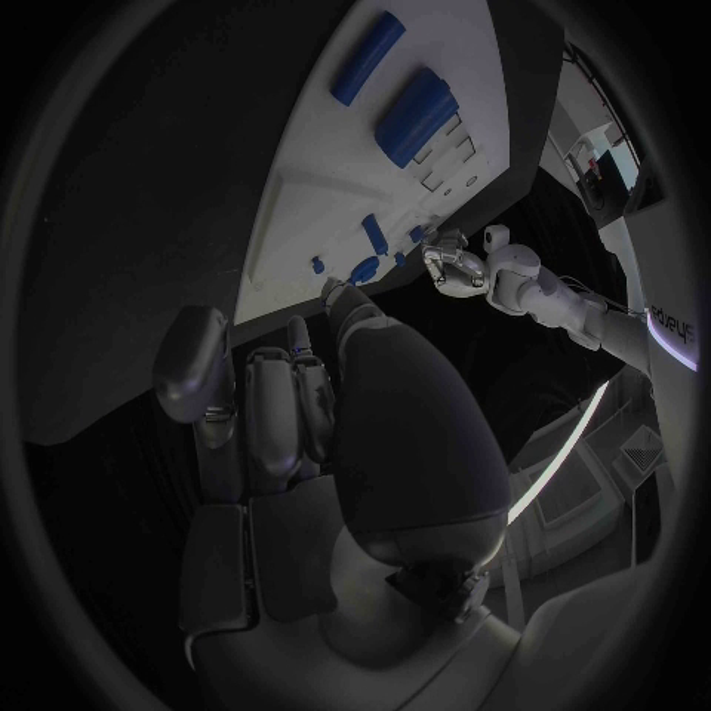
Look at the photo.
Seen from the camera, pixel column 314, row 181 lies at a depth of 0.128 meters.
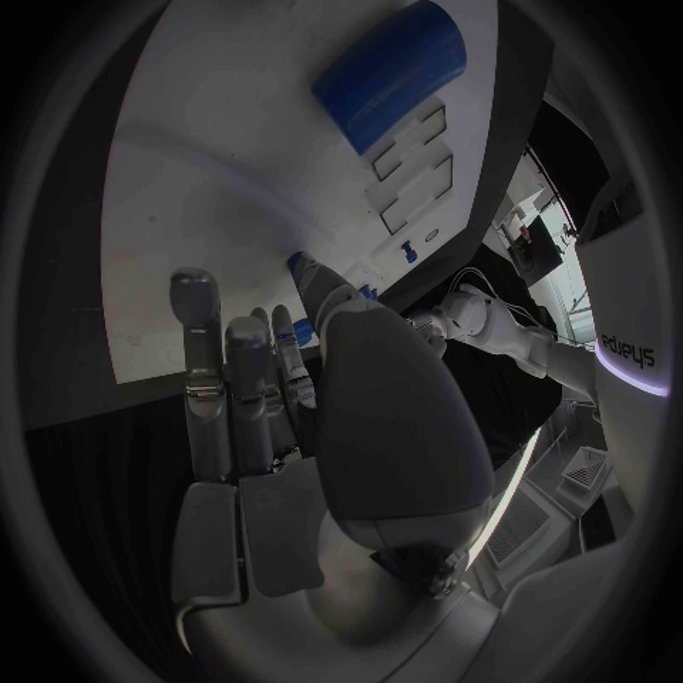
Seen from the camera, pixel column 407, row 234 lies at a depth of 0.198 meters.
